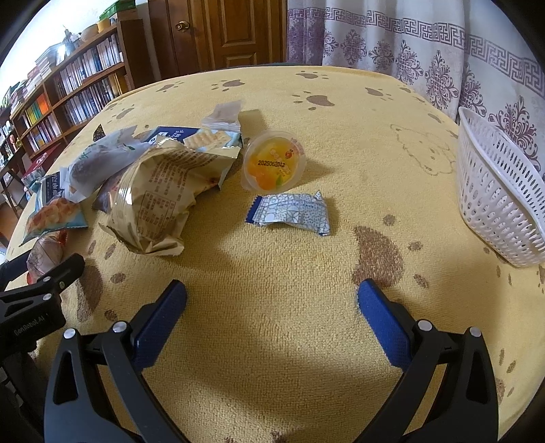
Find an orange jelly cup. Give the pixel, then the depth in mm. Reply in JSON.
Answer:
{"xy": [273, 165], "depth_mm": 139}

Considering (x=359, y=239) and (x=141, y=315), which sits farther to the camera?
(x=359, y=239)

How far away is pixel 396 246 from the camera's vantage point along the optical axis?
122 millimetres

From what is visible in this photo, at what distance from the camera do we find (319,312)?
0.103 metres

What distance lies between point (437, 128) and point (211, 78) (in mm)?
431

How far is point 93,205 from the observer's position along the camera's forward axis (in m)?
0.143

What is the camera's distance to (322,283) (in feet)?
0.368

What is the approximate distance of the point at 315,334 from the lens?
0.096 m

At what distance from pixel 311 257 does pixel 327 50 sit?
0.722 m

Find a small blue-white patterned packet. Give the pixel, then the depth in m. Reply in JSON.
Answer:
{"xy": [290, 213], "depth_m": 0.123}

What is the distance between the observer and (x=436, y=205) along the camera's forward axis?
141mm

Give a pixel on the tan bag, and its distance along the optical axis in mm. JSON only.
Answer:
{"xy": [160, 194], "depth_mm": 108}

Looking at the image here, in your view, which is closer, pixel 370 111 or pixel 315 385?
pixel 315 385

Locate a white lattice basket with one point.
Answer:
(491, 191)

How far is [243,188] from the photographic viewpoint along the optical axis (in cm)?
15.5

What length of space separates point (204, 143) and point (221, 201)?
0.200ft

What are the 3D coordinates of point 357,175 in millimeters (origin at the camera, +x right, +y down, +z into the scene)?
(73, -40, 161)

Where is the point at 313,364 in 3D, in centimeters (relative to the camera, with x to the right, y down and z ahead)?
(2.2, 7.1, 8.7)

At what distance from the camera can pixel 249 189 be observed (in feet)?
0.506

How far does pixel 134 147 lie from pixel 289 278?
0.175 metres

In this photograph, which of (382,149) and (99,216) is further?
(382,149)
